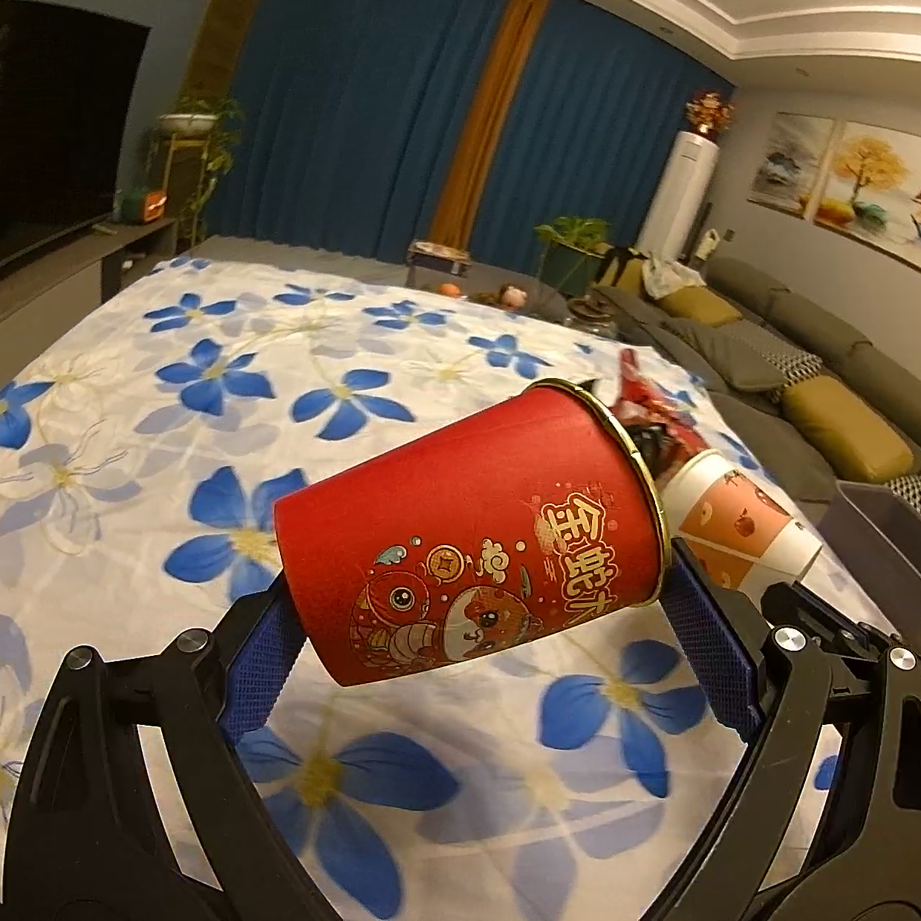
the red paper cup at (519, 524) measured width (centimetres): 5.5
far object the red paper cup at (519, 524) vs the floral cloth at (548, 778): floral cloth
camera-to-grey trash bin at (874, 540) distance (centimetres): 30.6
